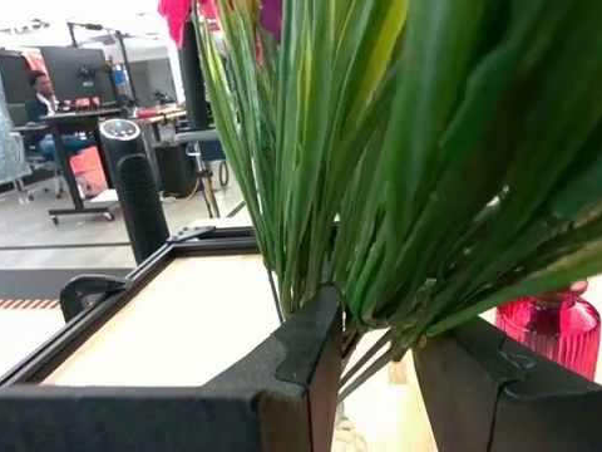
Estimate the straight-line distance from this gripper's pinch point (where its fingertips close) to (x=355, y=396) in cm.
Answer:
24.0

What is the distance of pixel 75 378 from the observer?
0.392 metres

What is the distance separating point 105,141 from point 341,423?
4.465 ft

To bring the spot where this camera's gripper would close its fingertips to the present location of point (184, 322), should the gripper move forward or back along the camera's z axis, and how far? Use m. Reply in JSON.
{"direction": "forward", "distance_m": 0.353}

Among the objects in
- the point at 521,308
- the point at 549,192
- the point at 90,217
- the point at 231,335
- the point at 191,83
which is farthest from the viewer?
the point at 90,217

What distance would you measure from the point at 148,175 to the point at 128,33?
3.808 meters

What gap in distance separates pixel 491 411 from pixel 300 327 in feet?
0.119

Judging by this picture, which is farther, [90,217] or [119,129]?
[90,217]

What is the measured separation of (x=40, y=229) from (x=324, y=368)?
445.5 centimetres

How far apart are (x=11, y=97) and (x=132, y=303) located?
5.318 m

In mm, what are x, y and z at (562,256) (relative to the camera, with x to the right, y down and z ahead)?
(41, 5, 59)

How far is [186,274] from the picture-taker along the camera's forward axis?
22.86 inches

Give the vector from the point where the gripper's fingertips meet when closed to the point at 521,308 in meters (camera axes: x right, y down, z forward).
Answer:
(0.097, 0.024, 0.098)

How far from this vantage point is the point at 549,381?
5.5 cm

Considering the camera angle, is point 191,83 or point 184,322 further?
point 191,83

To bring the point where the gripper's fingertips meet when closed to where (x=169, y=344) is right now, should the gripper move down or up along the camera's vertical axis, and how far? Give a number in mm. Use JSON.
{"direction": "down", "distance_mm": 100}

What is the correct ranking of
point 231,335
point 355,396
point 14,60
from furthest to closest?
point 14,60
point 231,335
point 355,396

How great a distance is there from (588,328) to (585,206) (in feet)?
0.590

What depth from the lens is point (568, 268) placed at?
59 mm

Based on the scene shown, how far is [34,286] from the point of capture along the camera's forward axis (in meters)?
2.719

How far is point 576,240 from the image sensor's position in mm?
57

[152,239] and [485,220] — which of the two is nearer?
[485,220]

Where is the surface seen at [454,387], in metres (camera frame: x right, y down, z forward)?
(0.028, 0.030, 0.072)

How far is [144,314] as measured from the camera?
1.600 ft

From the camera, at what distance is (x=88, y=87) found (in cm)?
371.3

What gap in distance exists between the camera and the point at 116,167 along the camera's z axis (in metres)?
1.408

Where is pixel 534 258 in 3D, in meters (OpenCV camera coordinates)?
(0.038, 0.005, 0.063)
